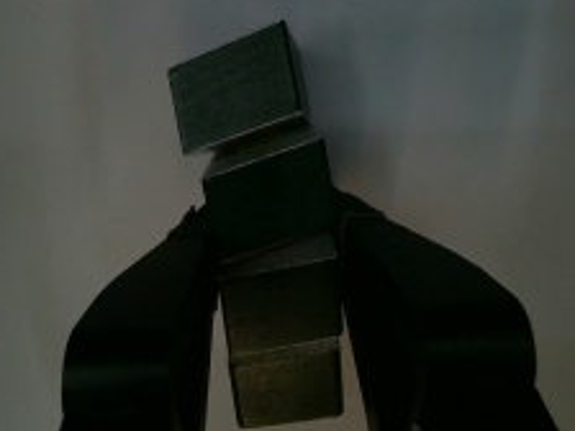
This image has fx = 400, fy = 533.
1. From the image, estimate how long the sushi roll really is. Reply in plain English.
I'd guess 3.5 cm.
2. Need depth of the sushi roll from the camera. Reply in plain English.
Looks like 11.1 cm.
